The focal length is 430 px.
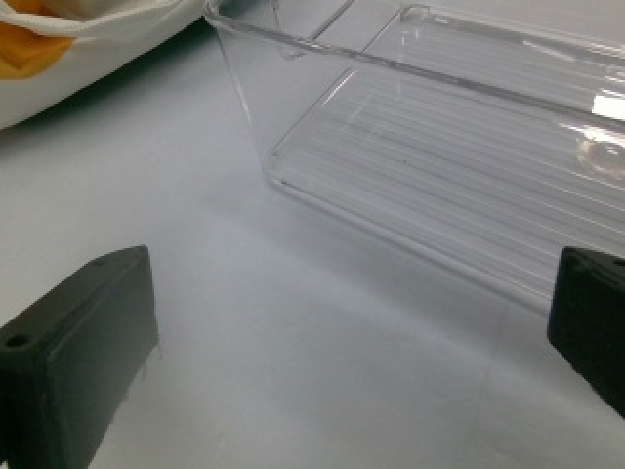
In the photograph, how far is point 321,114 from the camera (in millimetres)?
211

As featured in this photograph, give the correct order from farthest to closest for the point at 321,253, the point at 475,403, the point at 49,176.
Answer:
1. the point at 49,176
2. the point at 321,253
3. the point at 475,403

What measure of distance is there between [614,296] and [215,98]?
205 mm

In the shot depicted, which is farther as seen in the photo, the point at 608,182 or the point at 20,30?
the point at 20,30

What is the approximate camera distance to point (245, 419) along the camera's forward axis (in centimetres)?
13.6

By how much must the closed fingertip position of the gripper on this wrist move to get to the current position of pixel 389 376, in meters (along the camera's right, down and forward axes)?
(0.016, 0.039, 0.025)

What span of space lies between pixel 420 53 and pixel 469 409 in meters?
0.184

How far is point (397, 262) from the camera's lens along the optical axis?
15.9 cm

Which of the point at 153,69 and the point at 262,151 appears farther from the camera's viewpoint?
the point at 153,69

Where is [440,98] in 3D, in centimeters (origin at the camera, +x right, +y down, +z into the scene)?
(6.3, -6.7, 20.9)

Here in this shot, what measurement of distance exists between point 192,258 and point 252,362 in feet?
0.170

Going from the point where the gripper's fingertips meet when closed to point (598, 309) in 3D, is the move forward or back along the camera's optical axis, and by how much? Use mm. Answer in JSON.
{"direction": "back", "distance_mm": 34}

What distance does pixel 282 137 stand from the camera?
204 millimetres

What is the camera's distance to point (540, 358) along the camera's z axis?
0.134 metres

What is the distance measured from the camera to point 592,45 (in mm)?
218

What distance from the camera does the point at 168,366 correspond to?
0.489 ft

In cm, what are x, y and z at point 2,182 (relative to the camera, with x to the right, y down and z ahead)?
(-15.8, -2.6, 21.5)

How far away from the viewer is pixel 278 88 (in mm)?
227

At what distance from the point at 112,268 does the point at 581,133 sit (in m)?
0.195

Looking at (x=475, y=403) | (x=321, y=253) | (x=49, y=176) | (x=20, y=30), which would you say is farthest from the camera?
(x=49, y=176)

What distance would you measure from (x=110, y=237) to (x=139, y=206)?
0.019 metres

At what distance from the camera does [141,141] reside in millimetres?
217

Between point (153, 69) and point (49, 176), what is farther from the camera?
point (153, 69)

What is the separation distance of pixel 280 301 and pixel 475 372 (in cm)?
7.0

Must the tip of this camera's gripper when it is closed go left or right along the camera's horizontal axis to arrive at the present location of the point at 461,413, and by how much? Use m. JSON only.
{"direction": "right", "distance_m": 0.037}

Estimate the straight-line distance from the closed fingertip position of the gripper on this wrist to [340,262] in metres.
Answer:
0.050

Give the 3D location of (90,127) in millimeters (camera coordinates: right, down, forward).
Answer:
(-120, -58, 228)
